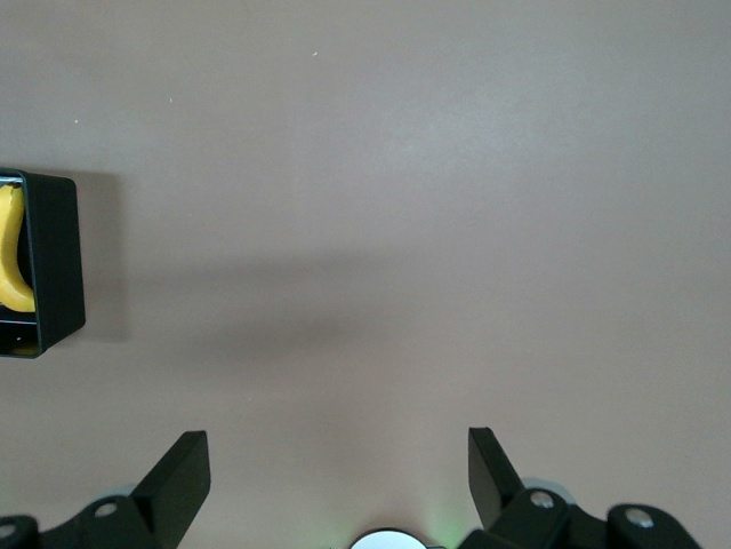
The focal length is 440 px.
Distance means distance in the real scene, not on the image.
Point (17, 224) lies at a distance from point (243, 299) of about 12.1 inches.
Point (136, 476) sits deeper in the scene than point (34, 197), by 6.8 inches.
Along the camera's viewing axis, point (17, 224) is 22.9 inches out.
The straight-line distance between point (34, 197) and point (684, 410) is 36.6 inches.
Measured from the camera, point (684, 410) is 25.4 inches away.
